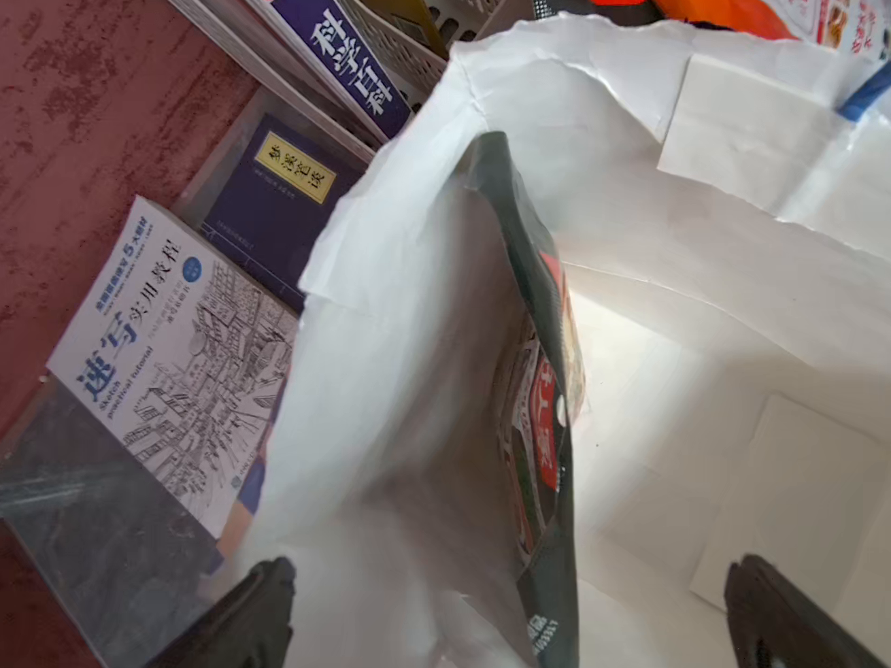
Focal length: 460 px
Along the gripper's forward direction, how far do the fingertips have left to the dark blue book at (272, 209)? About 37.4cm.
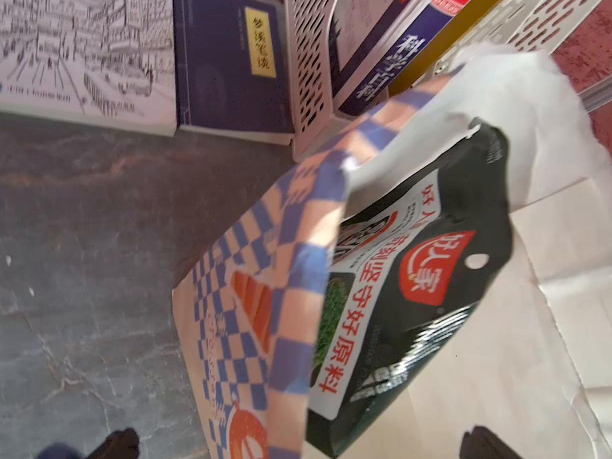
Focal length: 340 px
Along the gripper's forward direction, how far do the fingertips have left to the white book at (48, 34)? About 29.4cm.
